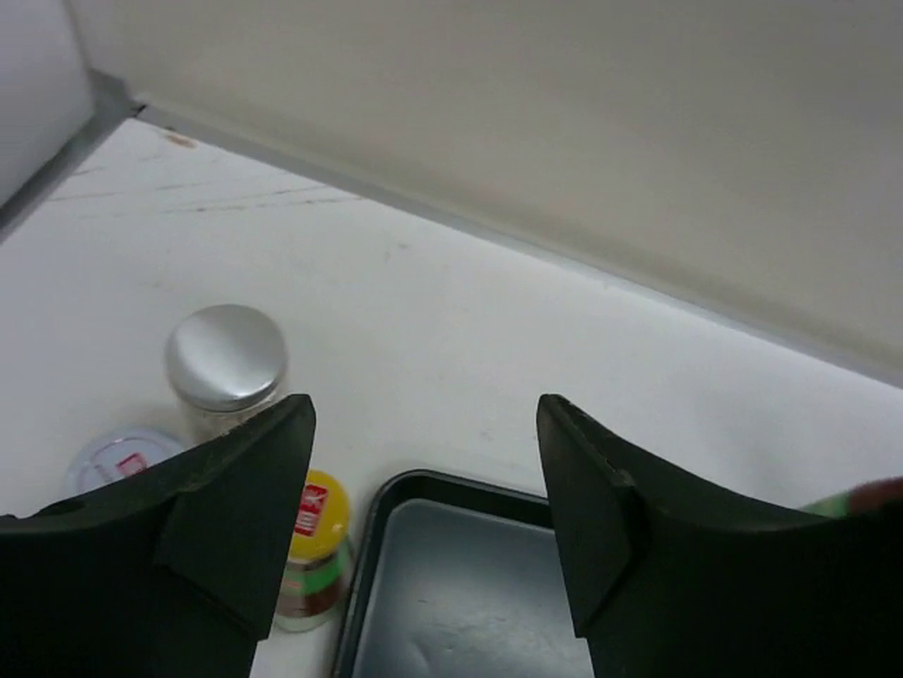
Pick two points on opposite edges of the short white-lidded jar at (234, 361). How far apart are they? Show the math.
Actual size: about 5.6 cm
Opposite edges: (174, 388), (284, 339)
Apparent size = sqrt((284 - 174)^2 + (388 - 339)^2) = 120 px
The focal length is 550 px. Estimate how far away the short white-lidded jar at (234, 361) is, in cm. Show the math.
Distance = focal length * actual size / apparent size = 550 * 5.6 / 120 = 25.7 cm
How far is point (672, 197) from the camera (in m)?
0.512
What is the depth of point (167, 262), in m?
0.468
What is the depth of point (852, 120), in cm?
41.4
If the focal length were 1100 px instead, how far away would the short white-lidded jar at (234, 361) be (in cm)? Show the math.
Distance = focal length * actual size / apparent size = 1100 * 5.6 / 120 = 51.3 cm
